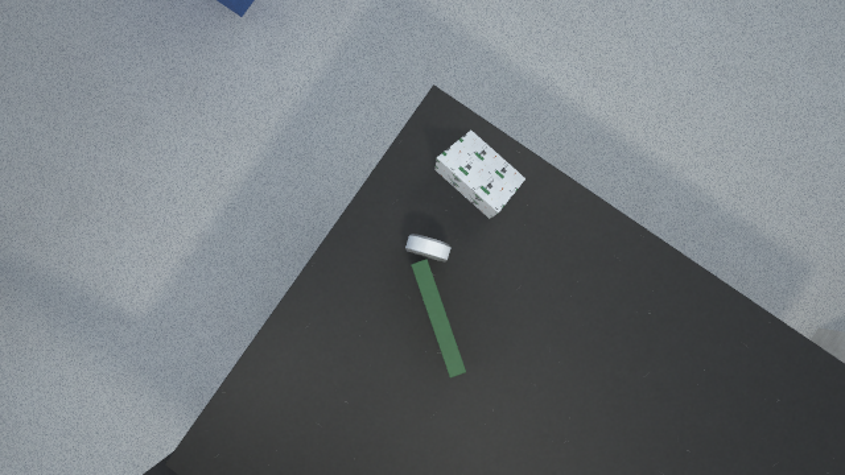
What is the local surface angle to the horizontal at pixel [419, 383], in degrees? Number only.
0
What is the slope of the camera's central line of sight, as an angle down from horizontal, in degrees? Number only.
86
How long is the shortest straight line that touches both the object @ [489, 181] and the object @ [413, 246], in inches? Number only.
3.9
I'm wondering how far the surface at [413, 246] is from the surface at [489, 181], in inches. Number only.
7.5
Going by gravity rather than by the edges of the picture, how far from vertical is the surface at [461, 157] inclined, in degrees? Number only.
46
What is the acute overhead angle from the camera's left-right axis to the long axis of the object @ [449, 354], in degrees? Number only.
71
